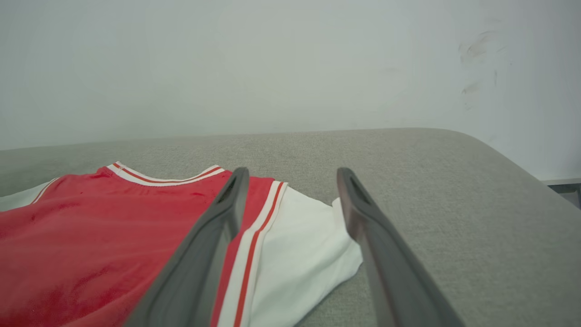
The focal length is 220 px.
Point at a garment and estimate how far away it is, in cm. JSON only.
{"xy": [96, 227], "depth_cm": 21.1}
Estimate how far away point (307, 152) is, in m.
0.327
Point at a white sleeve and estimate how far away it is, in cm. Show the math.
Pixel: (311, 259)
Endpoints: (260, 254), (352, 276)
Size in the image = sqrt((352 - 260)^2 + (276 - 254)^2) = 95 px
Actual size: about 7.5 cm
Distance from the camera = focal length * actual size / size in the image = 220 * 7.5 / 95 = 17.4 cm
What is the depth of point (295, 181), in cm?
26.5
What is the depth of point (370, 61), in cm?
48.4
